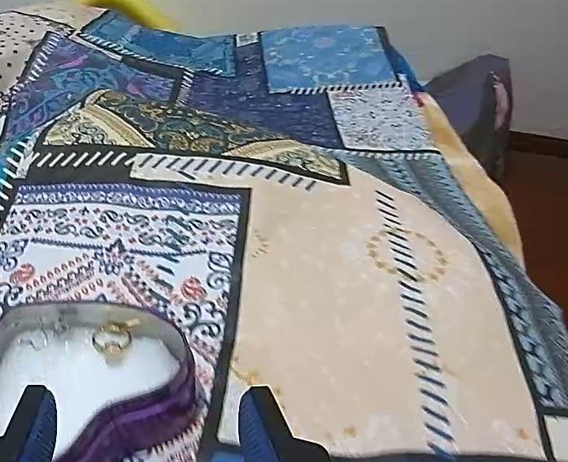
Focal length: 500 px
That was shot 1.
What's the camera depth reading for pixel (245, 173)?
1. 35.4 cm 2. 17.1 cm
1. 35.4 cm

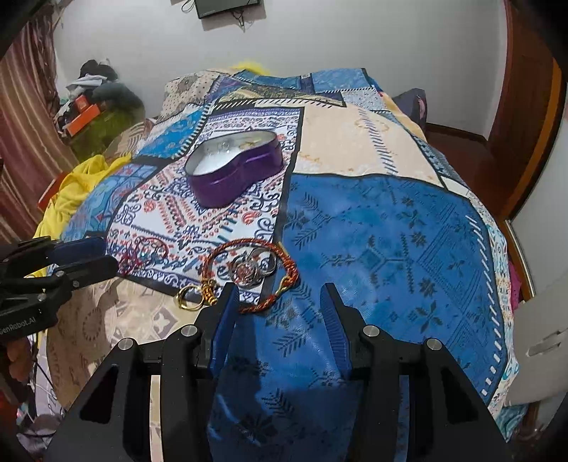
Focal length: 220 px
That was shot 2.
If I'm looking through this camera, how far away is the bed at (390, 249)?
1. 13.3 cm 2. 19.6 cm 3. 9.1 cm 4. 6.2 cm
1. 13.3 cm

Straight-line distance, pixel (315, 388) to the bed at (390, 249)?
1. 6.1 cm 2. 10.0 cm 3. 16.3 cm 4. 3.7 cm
2. 10.0 cm

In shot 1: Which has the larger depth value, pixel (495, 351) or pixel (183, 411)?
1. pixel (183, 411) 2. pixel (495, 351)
2. pixel (495, 351)

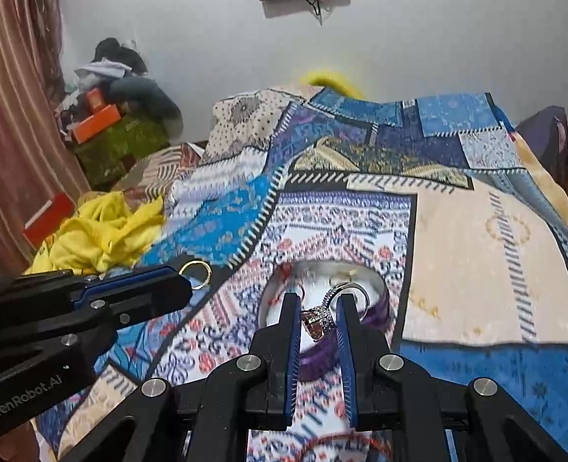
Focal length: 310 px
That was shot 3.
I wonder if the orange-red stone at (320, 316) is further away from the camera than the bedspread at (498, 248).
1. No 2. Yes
1. No

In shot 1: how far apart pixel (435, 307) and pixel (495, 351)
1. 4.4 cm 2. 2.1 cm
1. 4.4 cm

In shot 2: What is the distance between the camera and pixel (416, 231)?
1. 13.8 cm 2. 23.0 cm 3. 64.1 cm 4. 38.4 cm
1. 13.8 cm

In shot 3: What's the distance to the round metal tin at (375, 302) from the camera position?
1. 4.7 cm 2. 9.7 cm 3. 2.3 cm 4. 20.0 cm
4. 20.0 cm

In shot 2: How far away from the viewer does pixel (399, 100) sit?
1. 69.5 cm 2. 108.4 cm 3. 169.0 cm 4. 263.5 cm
2. 108.4 cm

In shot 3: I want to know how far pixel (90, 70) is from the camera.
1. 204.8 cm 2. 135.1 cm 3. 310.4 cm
2. 135.1 cm

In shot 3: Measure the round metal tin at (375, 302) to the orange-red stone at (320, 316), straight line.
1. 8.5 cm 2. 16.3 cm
1. 8.5 cm

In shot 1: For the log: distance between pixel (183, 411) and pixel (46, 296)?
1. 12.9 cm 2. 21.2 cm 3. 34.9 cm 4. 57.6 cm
1. 12.9 cm

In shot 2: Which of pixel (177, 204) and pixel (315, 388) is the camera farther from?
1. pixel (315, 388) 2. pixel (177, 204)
2. pixel (177, 204)

